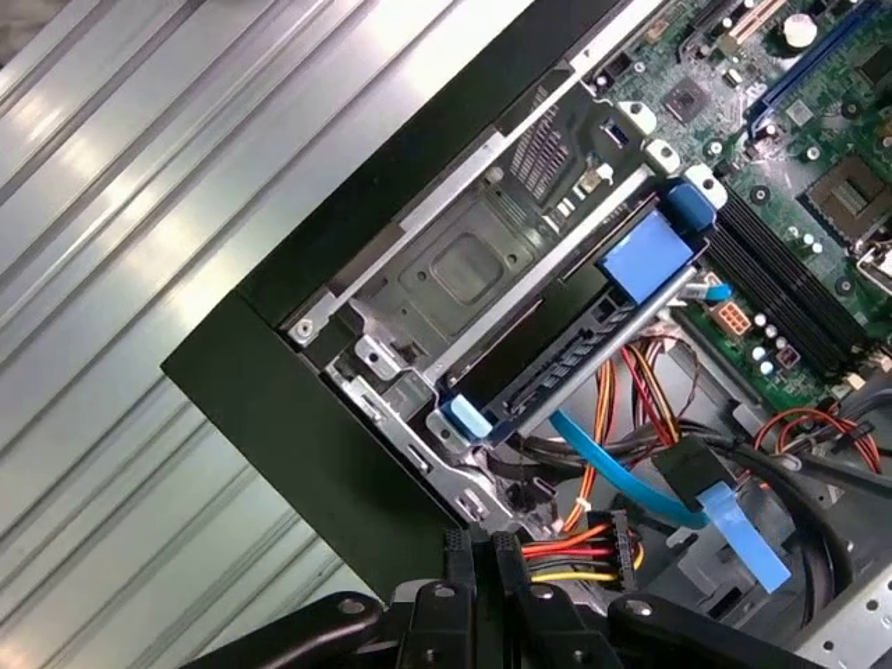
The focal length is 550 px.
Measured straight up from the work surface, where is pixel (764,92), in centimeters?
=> 1.6
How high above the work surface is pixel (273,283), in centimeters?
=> 17.4
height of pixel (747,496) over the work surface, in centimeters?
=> 5.7
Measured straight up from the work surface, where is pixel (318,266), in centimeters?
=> 17.4
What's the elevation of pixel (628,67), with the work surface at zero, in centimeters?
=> 2.1
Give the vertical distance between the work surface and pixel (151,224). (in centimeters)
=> 0.0
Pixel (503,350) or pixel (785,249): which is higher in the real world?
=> pixel (503,350)
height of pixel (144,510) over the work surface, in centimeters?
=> 0.0
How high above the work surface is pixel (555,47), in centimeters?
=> 17.1
